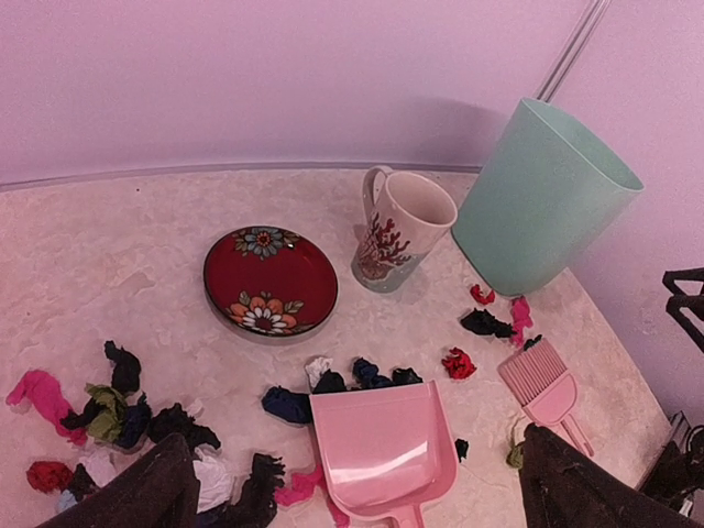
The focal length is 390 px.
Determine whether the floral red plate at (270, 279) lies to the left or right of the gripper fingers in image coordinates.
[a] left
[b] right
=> a
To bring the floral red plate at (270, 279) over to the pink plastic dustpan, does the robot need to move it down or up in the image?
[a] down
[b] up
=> a
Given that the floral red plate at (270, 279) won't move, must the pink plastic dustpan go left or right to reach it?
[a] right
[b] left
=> b
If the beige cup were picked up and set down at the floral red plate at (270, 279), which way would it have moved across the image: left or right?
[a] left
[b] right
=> a
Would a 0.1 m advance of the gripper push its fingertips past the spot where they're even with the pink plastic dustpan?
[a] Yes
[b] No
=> b
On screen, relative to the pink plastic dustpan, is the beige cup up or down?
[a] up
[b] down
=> a
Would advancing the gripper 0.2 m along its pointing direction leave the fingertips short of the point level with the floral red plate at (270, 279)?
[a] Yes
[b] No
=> a
